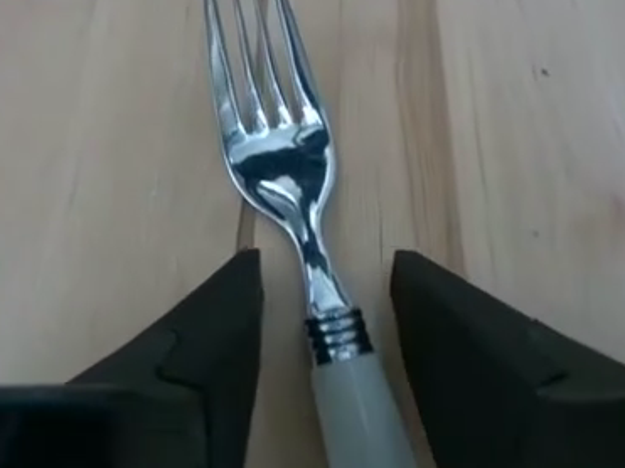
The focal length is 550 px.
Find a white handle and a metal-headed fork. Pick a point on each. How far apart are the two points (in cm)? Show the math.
White handle: pixel (366, 441), depth ≈ 7.2 cm
Metal-headed fork: pixel (277, 145), depth ≈ 8.9 cm
Offset in the image plane ≈ 4.2 cm
Depth offset = 8.9 - 7.2 = 1.7 cm
Straight-line distance = sqrt(offset in the image plane^2 + depth offset^2) = sqrt(4.2^2 + 1.7^2) = 4.5 cm
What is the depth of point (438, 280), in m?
0.074
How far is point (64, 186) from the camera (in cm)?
8.6
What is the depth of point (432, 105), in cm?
9.2
